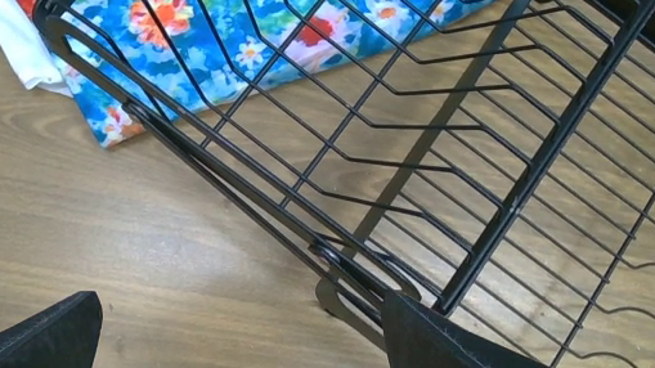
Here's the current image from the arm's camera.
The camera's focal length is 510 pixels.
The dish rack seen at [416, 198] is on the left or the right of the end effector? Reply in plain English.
Relative to the gripper, the dish rack is on the right.
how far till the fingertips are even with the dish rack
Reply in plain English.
Only counting the approach direction, the dish rack is forward of the fingertip plane by 6.2 in.
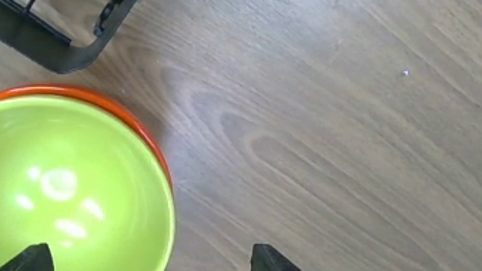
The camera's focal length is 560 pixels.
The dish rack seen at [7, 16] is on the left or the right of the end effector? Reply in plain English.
Relative to the gripper, the dish rack is on the left.
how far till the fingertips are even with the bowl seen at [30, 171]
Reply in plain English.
Only counting the approach direction, the bowl seen at [30, 171] is forward of the fingertip plane by 3.9 in.
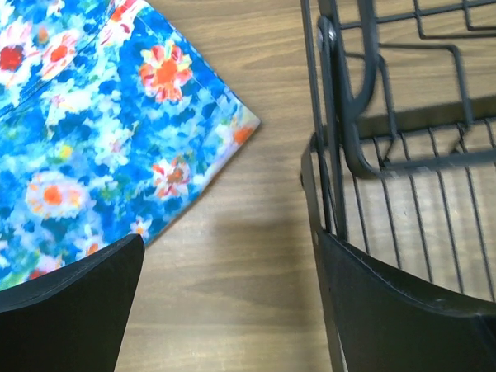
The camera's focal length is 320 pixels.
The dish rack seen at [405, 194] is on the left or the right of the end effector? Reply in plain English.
Relative to the gripper, the dish rack is on the right.
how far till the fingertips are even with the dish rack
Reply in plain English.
Only counting the approach direction, the dish rack is forward of the fingertip plane by 2.7 in.
